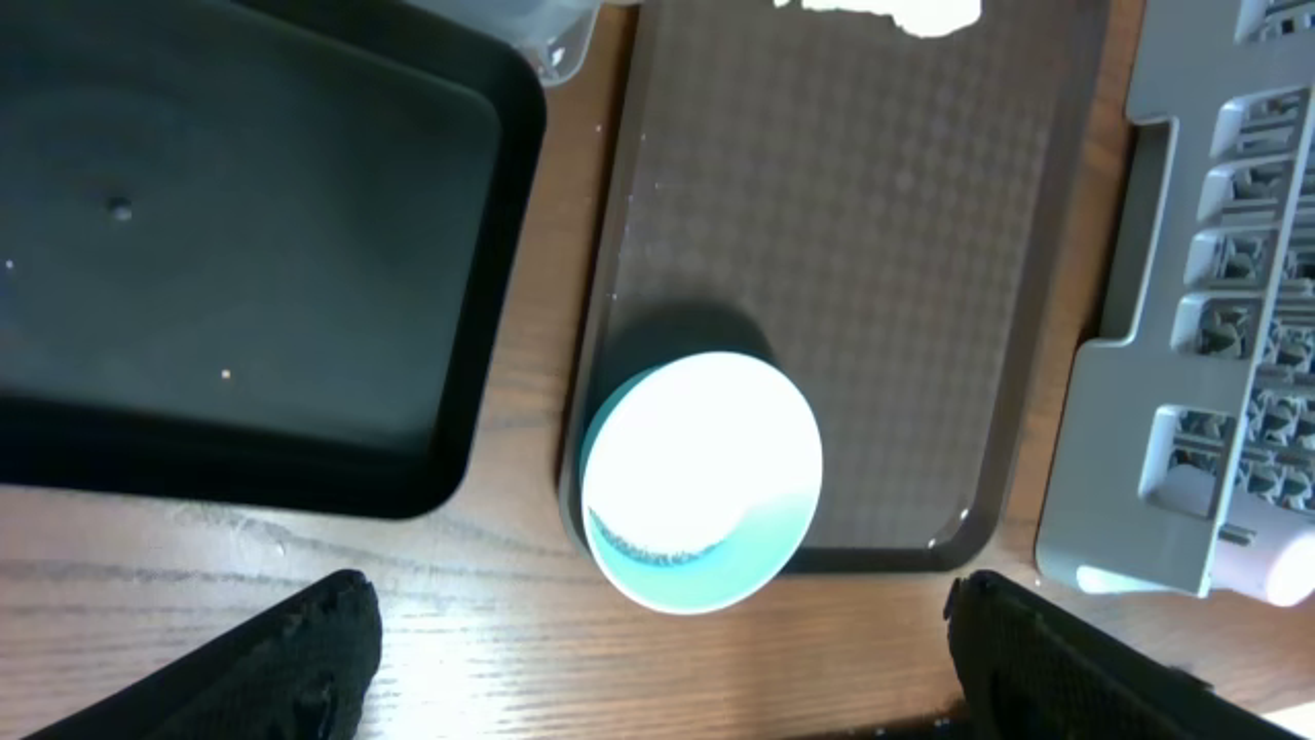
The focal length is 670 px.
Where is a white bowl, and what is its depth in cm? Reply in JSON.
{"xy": [701, 438], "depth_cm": 33.2}
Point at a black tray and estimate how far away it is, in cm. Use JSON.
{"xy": [272, 151], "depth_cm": 25.3}
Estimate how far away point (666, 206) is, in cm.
32.2
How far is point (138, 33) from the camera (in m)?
0.233
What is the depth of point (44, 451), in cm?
23.7
